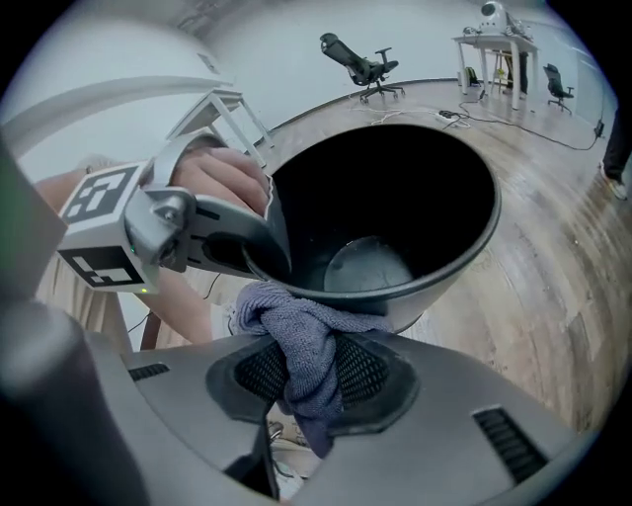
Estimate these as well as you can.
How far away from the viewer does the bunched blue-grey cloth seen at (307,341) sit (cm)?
The range from the camera to the bunched blue-grey cloth seen at (307,341) is 7.5 centimeters.
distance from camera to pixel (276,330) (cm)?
The camera sees pixel (276,330) at a depth of 7.4 centimeters.
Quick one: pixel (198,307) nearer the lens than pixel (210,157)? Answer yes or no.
no
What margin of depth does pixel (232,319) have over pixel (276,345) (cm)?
The distance from the camera to pixel (232,319) exceeds that to pixel (276,345) by 19.1 centimeters.
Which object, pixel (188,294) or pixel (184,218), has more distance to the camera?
Given pixel (188,294) and pixel (184,218), the farther one from the lens is pixel (188,294).
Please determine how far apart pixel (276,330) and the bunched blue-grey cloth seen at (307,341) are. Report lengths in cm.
The bunched blue-grey cloth seen at (307,341) lies at a distance from pixel (276,330) of about 1.8 centimeters.
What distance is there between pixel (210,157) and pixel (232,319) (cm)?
The distance from pixel (210,157) to pixel (232,319) is 28.9 centimeters.
